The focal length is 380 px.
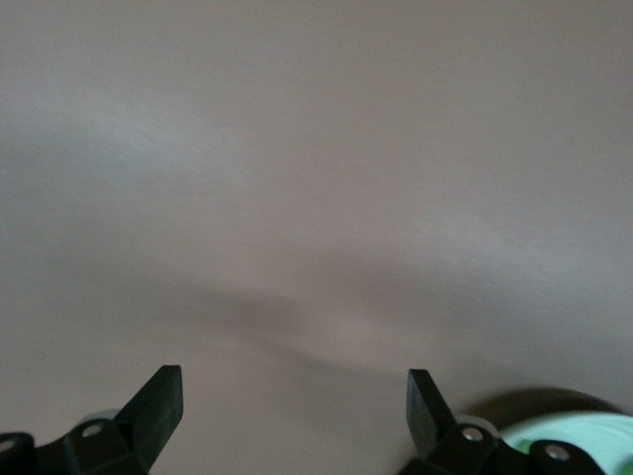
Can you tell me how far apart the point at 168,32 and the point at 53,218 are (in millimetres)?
123

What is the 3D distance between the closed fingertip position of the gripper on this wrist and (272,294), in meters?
0.07

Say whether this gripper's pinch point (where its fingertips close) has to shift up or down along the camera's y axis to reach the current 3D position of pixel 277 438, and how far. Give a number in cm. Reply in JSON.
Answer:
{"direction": "down", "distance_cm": 5.5}

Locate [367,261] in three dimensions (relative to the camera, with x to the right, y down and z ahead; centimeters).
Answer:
(2.8, 1.2, 22.4)

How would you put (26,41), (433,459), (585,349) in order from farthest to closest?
(585,349) → (26,41) → (433,459)

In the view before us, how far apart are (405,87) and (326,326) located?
14.5 centimetres

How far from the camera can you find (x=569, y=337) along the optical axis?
0.761 ft

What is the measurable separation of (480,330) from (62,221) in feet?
0.82

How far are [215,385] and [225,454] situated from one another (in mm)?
43

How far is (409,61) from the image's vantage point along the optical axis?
8.62 inches

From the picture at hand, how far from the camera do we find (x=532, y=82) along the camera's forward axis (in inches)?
8.78

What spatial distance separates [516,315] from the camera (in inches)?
9.05

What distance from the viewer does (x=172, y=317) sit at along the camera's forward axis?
221mm

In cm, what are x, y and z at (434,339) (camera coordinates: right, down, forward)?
(6.9, 5.9, 22.8)

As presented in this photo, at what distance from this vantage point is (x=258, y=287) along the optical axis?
222 mm

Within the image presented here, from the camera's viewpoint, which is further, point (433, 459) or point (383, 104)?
point (383, 104)

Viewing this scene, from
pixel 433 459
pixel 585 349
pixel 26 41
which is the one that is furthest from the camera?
pixel 585 349

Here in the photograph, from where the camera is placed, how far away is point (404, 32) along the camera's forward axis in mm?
218

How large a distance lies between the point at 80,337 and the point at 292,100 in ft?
0.60

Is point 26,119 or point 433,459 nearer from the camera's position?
point 433,459

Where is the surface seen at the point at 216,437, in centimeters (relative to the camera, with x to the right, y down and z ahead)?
(-6.1, 11.6, 22.6)

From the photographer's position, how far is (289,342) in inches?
8.84

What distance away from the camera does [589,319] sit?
232 mm

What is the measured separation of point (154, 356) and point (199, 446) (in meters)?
0.06

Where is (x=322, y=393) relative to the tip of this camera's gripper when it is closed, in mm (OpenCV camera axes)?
(12, 28, 63)

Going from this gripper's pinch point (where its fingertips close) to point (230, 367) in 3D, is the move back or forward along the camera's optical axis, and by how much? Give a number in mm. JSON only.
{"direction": "forward", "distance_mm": 60}

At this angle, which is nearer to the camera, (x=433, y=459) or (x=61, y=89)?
(x=433, y=459)
